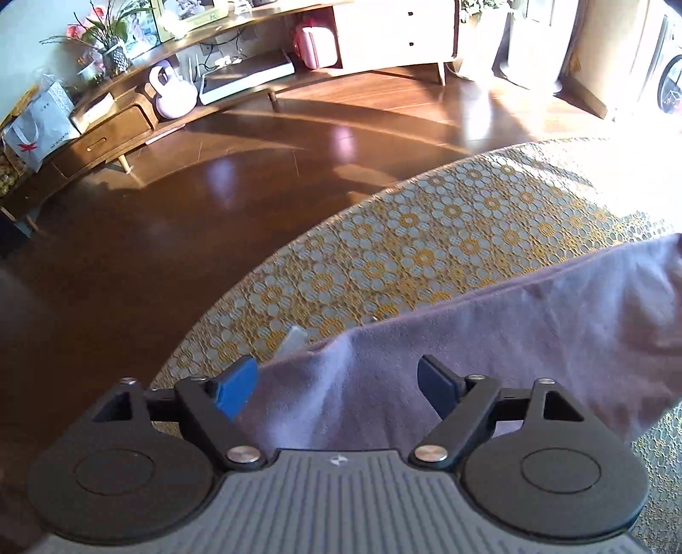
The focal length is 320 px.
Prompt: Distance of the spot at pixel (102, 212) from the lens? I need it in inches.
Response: 48.4 in

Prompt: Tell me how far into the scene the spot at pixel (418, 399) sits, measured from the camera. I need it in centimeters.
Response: 20.5 cm

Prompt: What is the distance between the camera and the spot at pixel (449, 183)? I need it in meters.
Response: 0.330 m

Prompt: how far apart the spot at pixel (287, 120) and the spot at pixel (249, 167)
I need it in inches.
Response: 12.5 in

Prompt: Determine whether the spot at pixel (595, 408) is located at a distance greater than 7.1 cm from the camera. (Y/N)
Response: Y

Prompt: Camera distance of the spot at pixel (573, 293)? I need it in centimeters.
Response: 21.8 cm

